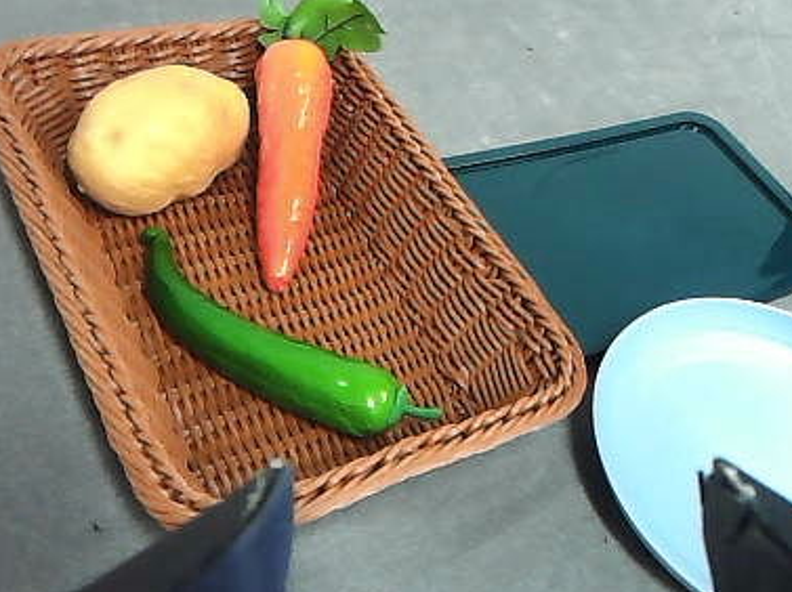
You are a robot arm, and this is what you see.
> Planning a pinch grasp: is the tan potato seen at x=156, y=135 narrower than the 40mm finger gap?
nope
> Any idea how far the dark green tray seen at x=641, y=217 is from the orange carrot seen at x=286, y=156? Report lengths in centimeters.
Straight line: 22.8cm.
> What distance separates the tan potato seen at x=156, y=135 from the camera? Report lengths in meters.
Looks like 0.447m.
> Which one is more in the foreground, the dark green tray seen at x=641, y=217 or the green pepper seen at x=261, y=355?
I'd say the green pepper.
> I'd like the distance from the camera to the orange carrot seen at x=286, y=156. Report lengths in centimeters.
Close to 47.6cm.
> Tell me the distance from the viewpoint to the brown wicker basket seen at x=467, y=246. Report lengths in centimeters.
45.8cm.
